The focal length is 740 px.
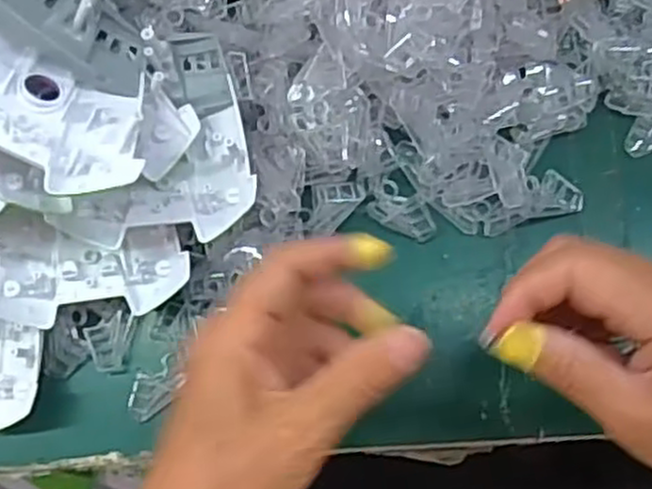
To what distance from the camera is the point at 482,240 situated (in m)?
0.411

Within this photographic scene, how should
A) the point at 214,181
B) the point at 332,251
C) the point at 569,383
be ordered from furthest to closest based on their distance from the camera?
the point at 214,181 → the point at 332,251 → the point at 569,383

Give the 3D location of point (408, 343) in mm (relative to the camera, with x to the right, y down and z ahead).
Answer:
(32, 37, 282)

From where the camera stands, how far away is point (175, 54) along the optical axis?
39.4cm

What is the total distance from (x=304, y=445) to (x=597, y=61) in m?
0.277

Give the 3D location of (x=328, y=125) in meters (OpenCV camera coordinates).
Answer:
(0.002, -0.063, 0.391)

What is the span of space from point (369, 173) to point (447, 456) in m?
0.157

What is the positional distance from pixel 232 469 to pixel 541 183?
23.5cm

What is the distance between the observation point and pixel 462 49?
391 millimetres

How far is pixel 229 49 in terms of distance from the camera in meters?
0.390

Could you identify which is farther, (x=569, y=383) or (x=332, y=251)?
(x=332, y=251)

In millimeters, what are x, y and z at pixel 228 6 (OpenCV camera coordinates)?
(-54, -133, 412)

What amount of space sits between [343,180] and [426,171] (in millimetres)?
46

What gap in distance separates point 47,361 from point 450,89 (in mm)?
260

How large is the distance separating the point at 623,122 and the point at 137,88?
269 millimetres

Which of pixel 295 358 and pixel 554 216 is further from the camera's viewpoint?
pixel 554 216

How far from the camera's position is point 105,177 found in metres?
0.333

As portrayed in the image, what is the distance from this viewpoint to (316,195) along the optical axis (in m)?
0.410

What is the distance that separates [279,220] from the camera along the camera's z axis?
385 millimetres

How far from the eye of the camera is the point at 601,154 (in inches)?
16.36

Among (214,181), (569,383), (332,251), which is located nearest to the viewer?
(569,383)

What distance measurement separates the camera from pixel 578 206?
409 mm
